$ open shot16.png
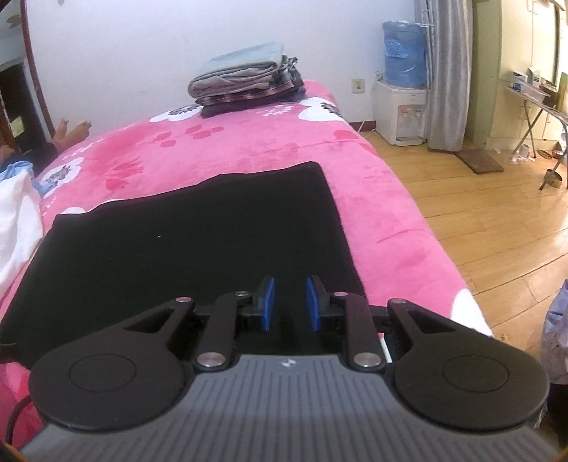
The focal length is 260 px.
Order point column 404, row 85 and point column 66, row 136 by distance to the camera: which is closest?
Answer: Point column 66, row 136.
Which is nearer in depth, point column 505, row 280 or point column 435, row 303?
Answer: Point column 435, row 303.
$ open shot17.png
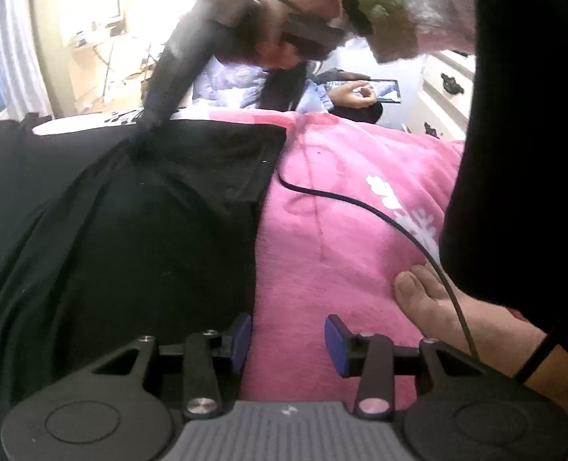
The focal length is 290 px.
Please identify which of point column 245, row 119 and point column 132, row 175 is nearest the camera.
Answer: Point column 132, row 175.
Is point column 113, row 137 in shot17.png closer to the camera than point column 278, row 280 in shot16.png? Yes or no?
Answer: No.
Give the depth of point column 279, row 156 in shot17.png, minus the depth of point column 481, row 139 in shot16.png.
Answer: -101.9 centimeters.
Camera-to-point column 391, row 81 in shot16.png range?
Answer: 125.1 centimeters.
